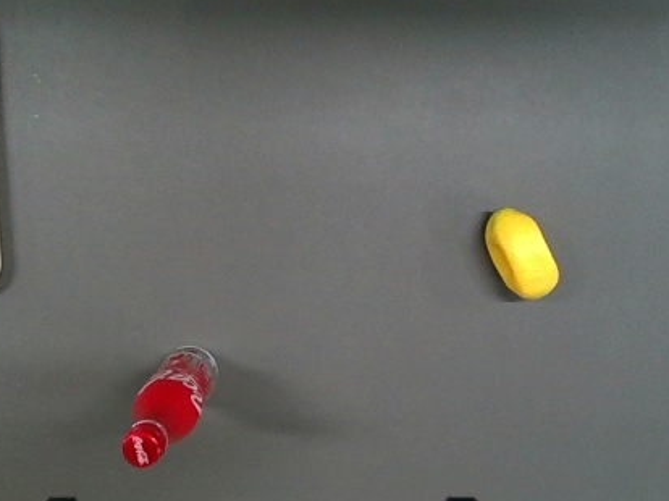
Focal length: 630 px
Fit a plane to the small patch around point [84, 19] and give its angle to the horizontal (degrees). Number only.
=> 0
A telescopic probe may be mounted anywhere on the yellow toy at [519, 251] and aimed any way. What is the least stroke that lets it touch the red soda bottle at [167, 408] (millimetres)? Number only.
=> 266
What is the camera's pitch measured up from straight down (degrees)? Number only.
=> 6
